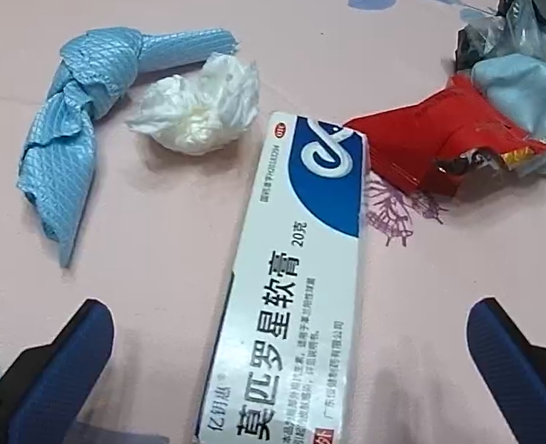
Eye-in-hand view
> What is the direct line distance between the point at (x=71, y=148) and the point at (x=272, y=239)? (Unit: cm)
8.3 cm
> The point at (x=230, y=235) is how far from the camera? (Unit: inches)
6.5 in
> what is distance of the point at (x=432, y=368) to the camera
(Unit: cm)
15.0 cm
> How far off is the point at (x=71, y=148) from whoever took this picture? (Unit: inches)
6.0 in
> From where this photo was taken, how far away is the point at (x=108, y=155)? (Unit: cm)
17.4 cm
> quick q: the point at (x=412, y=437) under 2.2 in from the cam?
No
